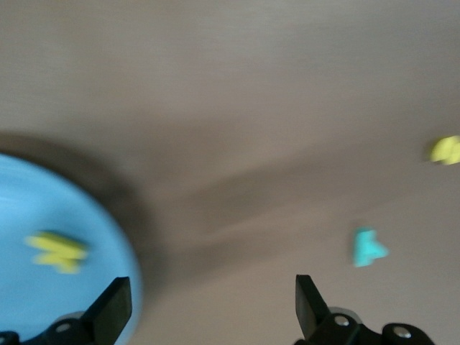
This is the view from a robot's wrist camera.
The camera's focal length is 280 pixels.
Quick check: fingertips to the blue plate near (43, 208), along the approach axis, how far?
29 mm

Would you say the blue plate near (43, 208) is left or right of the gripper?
Left

